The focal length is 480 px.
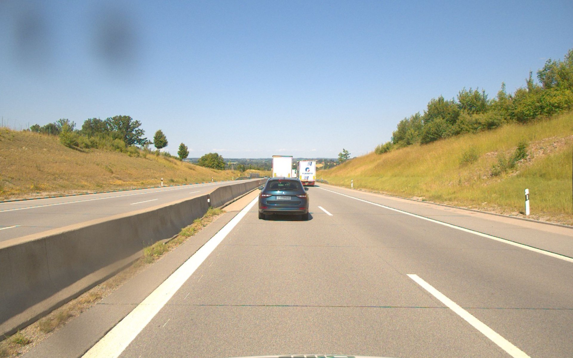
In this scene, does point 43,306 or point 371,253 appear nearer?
point 43,306

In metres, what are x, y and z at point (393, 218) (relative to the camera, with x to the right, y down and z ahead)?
(3.93, 1.55, 18.48)

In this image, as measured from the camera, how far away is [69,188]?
42.4m

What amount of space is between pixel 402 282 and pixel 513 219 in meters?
14.1

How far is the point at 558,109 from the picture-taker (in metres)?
37.8

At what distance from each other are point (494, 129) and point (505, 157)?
1544 cm

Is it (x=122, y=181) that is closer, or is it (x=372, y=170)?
(x=122, y=181)

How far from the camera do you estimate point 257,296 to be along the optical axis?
6.12 m

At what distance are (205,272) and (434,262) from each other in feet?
13.6

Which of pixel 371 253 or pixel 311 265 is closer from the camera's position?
pixel 311 265

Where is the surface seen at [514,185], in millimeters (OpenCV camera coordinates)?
(12231, 505, 26440)

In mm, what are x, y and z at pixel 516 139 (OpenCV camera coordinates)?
(18118, -2839, 38812)

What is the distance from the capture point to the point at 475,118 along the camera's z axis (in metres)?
53.1

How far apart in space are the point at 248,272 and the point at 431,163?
140ft

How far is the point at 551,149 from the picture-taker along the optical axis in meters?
30.8

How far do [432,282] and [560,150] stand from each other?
23.0m

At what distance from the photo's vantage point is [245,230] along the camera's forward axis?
531 inches

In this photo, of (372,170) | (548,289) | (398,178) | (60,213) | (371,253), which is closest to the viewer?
(548,289)

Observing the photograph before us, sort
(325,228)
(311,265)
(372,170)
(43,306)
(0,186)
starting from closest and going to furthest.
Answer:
(43,306)
(311,265)
(325,228)
(0,186)
(372,170)

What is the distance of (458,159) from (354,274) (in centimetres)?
3566

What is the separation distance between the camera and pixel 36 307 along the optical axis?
5086 millimetres

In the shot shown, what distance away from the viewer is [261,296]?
6105mm

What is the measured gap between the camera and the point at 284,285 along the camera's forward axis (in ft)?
22.0
